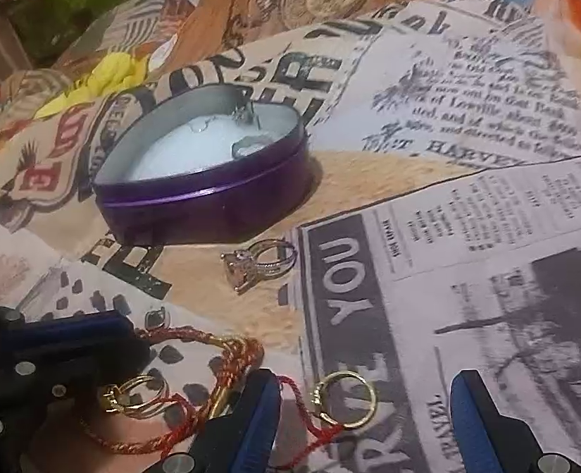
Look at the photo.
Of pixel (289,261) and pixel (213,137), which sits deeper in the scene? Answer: pixel (213,137)
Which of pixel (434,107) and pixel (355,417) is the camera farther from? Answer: pixel (434,107)
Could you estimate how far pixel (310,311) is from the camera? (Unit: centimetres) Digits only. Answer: 15.4
